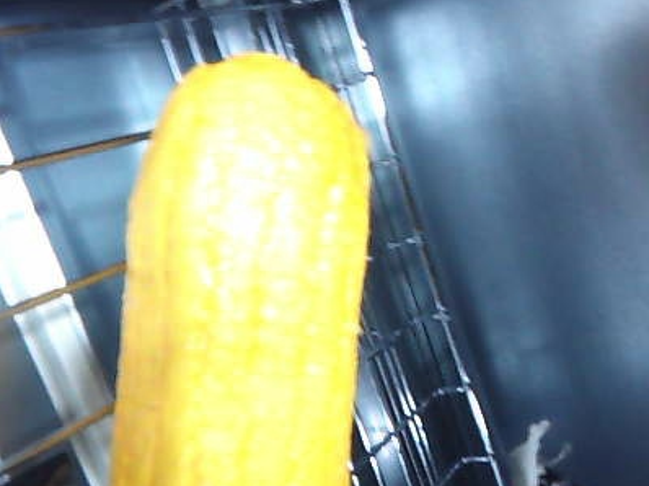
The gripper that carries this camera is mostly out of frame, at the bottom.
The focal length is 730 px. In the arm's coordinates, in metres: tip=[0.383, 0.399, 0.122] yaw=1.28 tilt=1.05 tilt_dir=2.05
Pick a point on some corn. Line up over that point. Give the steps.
Corn: at (247, 237)
Spot straight below the gripper: (297, 475)
Offset right in the image: about -0.028 m
Offset up in the image: about 0.034 m
Image right, in the arm's axes = (cos(yaw), sin(yaw)) = (cos(1.28), sin(1.28)) = (0.287, 0.958)
Image up, in the arm's axes = (-sin(yaw), cos(yaw)) = (-0.958, 0.287)
Move = offset right * image right + offset up * image up = -0.028 * (0.287, 0.958) + 0.034 * (-0.958, 0.287) = (-0.041, -0.017) m
Goal = tip + move = (0.383, 0.399) + (-0.041, -0.017) = (0.342, 0.382) m
Length of the move = sqrt((-0.041)^2 + (-0.017)^2) = 0.044 m
Already lined up (within 0.02 m)? 0.044 >= 0.02, so no
